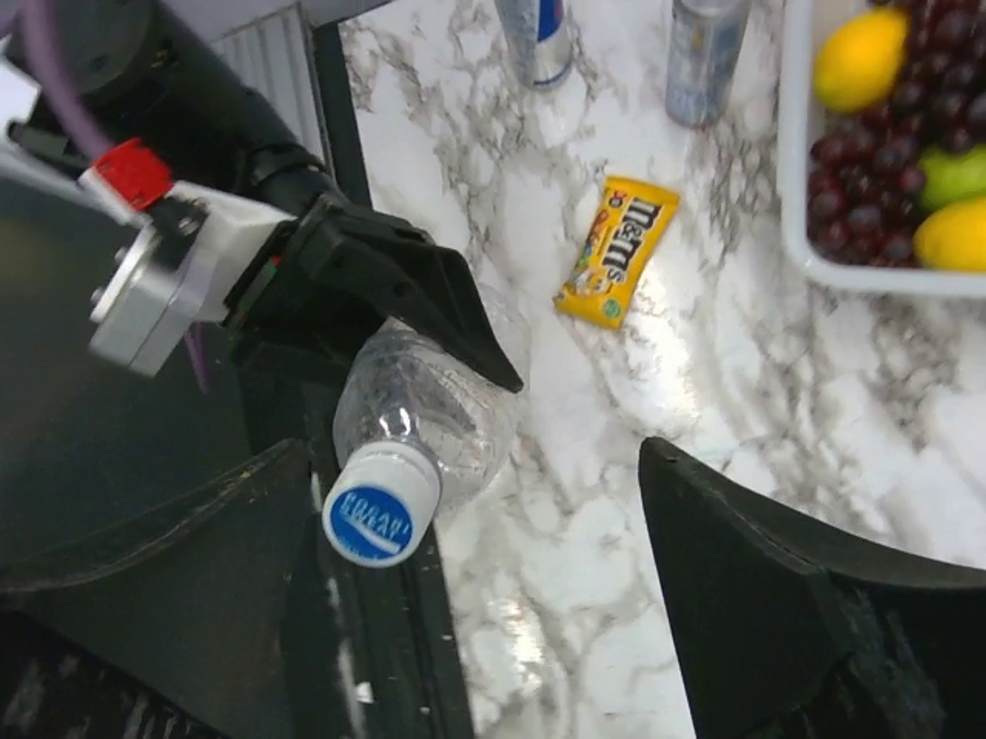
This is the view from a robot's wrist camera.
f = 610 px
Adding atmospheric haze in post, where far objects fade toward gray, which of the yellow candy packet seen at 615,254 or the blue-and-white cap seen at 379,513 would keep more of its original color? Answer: The blue-and-white cap.
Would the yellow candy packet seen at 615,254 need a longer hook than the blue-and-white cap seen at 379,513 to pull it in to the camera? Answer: Yes.
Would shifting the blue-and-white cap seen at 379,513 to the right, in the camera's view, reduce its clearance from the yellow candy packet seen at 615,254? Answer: Yes.
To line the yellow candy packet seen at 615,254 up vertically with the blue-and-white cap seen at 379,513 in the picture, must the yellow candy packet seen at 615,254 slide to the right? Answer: No.
